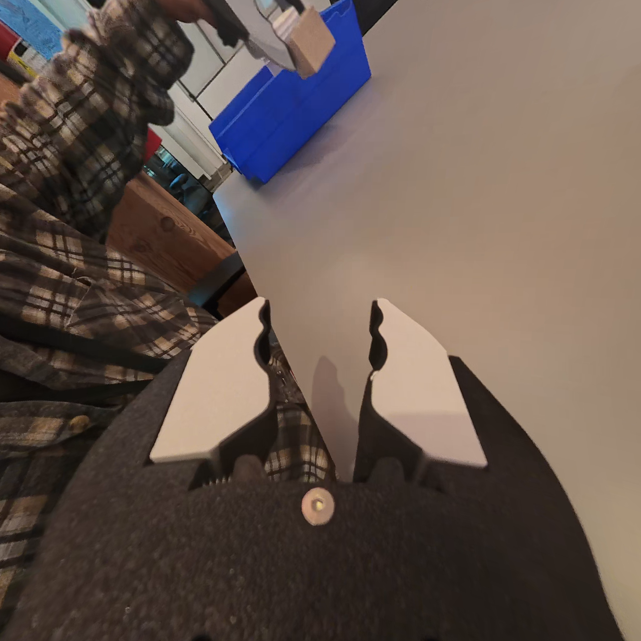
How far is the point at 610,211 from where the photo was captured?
0.518ft

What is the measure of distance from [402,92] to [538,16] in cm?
15.0

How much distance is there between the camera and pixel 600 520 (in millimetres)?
106

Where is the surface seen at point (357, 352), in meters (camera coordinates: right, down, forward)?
(0.029, 0.025, 0.209)

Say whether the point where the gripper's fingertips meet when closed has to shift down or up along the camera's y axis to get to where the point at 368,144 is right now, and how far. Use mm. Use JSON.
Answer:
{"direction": "up", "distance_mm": 226}

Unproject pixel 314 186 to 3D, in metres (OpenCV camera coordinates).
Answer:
(-0.009, -0.195, 0.390)

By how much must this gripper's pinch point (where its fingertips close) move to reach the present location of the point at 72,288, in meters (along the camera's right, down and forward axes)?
(-0.227, -0.020, 0.102)

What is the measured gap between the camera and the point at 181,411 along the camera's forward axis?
7.0 cm

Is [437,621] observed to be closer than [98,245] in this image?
Yes

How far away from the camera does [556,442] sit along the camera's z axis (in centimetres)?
12.4

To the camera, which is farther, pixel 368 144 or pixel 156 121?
pixel 156 121

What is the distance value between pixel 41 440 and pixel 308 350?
0.612 feet

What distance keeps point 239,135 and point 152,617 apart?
1.767ft

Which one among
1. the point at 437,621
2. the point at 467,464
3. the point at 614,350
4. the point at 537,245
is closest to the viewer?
the point at 437,621

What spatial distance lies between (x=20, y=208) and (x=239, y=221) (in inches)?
10.74

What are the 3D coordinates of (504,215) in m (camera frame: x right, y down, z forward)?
(0.134, -0.077, 0.196)

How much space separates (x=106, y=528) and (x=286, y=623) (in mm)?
37

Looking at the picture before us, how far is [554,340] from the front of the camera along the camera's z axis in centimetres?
14.3

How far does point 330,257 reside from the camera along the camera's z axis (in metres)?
0.286

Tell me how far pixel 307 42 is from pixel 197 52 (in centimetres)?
506.8

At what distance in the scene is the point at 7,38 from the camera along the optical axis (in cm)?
47.1

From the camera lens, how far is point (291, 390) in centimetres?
24.4

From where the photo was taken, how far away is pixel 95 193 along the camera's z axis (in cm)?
37.1

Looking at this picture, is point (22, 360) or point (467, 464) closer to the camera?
point (467, 464)

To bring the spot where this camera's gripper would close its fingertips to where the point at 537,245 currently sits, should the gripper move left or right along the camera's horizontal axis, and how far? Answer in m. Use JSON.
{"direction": "right", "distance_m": 0.139}

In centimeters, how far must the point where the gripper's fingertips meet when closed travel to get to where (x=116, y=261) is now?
30.5

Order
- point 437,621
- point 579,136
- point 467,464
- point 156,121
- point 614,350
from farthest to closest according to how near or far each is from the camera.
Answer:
1. point 156,121
2. point 579,136
3. point 614,350
4. point 467,464
5. point 437,621
